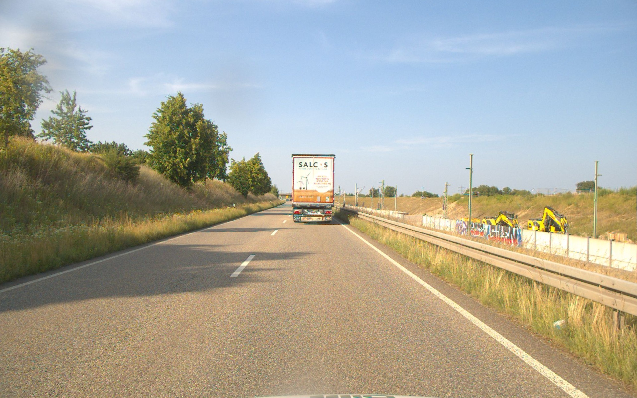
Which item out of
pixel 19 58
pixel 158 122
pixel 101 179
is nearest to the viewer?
pixel 19 58

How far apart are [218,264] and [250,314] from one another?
5653 mm

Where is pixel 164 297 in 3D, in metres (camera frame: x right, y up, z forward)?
(-2.50, -1.52, 8.44)

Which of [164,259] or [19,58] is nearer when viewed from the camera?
[164,259]

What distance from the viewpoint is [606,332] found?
553 cm

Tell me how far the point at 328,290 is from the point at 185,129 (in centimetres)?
4113

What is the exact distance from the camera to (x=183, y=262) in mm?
13005

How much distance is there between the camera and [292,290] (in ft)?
29.7

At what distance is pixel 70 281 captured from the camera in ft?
33.5

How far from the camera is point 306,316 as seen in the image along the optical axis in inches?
280

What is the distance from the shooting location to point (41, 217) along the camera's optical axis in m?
18.3

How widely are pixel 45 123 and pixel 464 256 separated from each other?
74303 mm

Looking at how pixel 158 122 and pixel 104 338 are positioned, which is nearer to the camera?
pixel 104 338

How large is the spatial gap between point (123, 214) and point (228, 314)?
2171 cm

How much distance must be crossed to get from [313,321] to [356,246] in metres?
11.2

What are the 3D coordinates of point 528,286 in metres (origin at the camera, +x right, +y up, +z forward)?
(3.28, -1.38, 8.56)

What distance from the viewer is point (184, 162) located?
46.0 m

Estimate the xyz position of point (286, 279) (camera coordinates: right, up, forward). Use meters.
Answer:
(-0.71, -1.53, 10.29)

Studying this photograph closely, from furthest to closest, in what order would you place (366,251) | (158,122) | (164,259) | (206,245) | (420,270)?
(158,122) → (206,245) → (366,251) → (164,259) → (420,270)

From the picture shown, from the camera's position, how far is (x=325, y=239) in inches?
814

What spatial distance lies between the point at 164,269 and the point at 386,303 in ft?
19.2

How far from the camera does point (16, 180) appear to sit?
741 inches

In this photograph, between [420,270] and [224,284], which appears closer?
[224,284]
